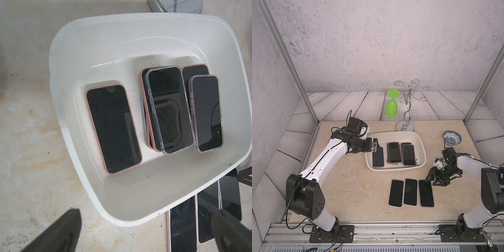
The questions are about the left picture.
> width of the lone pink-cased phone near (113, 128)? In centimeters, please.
Maybe 7.2 cm.
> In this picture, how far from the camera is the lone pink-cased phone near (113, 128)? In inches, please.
The lone pink-cased phone near (113, 128) sits about 10.1 in away.
